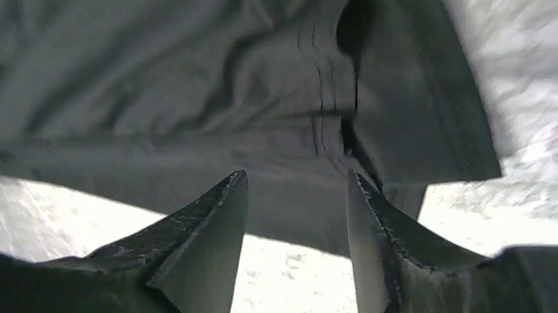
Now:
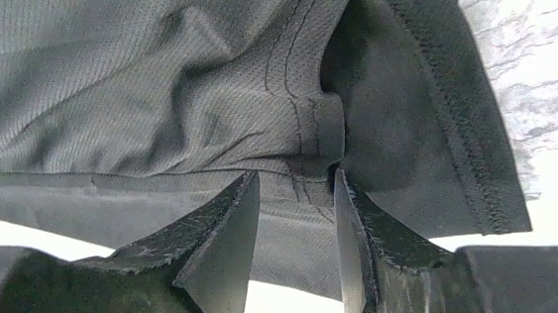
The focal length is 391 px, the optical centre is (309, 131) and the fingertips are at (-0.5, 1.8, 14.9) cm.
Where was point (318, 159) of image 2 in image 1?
[335, 116]
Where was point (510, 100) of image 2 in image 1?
[487, 67]
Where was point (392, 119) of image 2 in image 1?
[393, 82]
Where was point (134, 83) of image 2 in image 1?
[198, 52]
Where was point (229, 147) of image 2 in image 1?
[265, 107]
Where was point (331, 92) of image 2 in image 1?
[346, 57]
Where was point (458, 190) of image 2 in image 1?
[443, 141]
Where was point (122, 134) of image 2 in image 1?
[181, 99]
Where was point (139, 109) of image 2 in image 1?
[198, 75]
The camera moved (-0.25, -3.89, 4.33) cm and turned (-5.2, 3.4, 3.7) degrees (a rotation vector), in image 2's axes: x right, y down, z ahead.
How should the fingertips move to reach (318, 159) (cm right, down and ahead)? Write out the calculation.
Match in image 1: (335, 116)
Lens distortion: small
With the camera's turn undone = (335, 116) rotated by (5.2, -3.4, -3.7) degrees = (310, 79)
Parallax in y = 79 - 159 = -80 px
Pixels from centre = 79 - 131 = -52 px
Depth = (focal length * move down - pixels from centre * move ahead) / parallax = (391 * (-3.89) - (-52) * 4.33) / (-80) = (-1520.99 - (-225.16)) / (-80) = -1295.83 / (-80) = 16.2 cm
Right of the camera = (x - centre x) * depth / focal length = (318 - 309) * 16.2 / 391 = 0.4 cm
Down from the camera = (y - centre y) * depth / focal length = (159 - 131) * 16.2 / 391 = 1.2 cm
Offset = (right, down, depth) - fingertips = (0.4, 1.2, 16.2) - (-0.5, 1.8, 14.9) = (0.9, -0.6, 1.3) cm
Between the fingers? maybe
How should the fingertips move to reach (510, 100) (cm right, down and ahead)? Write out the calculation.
Match in image 1: (487, 67)
Lens distortion: small
With the camera's turn undone = (487, 67) rotated by (5.2, -3.4, -3.7) degrees = (457, 21)
Parallax in y = 21 - 100 = -79 px
Pixels from centre = 21 - 131 = -110 px
Depth = (focal length * move down - pixels from centre * move ahead) / parallax = (391 * (-3.89) - (-110) * 4.33) / (-79) = (-1520.99 - (-476.3)) / (-79) = -1044.69 / (-79) = 13.2 cm
Right of the camera = (x - centre x) * depth / focal length = (510 - 309) * 13.2 / 391 = 6.8 cm
Down from the camera = (y - centre y) * depth / focal length = (100 - 131) * 13.2 / 391 = -1.0 cm
Offset = (right, down, depth) - fingertips = (6.8, -1.0, 13.2) - (-0.5, 1.8, 14.9) = (7.3, -2.8, -1.7) cm
Between the fingers? no
